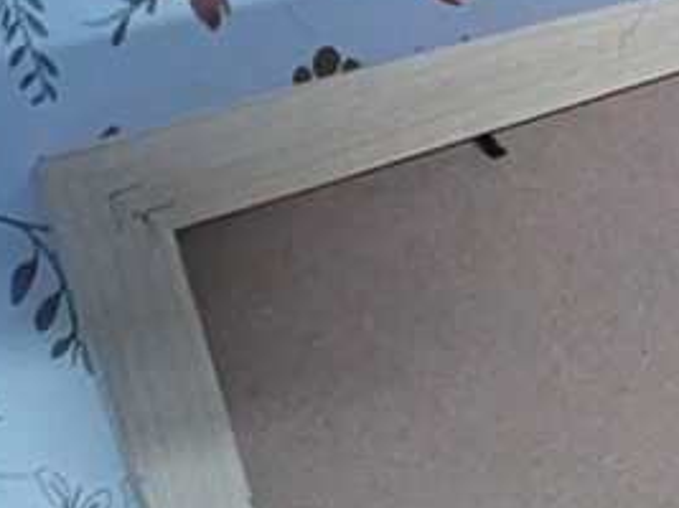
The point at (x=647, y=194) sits 18.9 cm from the camera.
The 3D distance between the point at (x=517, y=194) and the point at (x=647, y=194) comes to 3.6 cm.
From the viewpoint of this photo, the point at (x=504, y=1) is 19.7 cm away.
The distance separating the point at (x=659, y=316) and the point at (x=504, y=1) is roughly 8.1 cm.
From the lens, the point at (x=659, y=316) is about 19.2 cm away.
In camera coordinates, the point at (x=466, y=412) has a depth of 17.3 cm.
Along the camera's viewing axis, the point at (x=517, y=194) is 17.6 cm out.
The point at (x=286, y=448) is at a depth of 15.9 cm.
